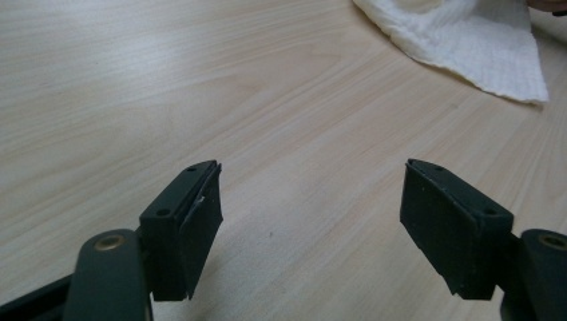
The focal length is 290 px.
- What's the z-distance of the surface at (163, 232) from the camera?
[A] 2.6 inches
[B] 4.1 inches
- A
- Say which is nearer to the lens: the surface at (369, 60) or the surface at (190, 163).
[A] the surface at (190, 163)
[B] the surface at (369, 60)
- A
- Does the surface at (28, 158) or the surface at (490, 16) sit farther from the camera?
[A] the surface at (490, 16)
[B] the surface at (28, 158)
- A
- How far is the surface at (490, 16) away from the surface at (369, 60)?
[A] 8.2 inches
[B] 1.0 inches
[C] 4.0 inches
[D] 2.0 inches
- A
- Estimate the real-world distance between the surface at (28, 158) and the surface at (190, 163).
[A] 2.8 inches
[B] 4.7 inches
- A
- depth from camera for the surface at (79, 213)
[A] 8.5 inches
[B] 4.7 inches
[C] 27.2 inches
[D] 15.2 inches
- B
